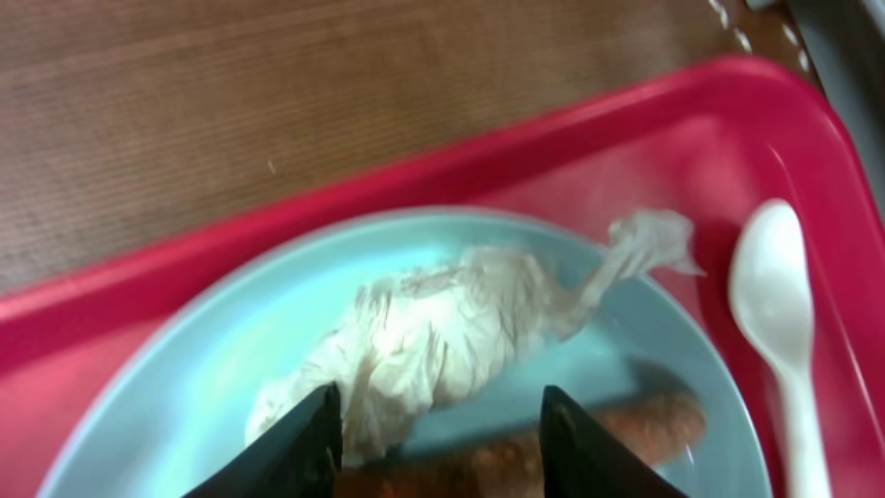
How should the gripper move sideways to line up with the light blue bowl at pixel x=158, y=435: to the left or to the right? left
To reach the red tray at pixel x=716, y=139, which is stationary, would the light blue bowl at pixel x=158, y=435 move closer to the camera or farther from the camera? farther
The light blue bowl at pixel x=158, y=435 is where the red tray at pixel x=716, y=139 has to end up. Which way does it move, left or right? left
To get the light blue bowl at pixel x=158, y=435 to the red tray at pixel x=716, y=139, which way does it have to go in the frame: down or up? up
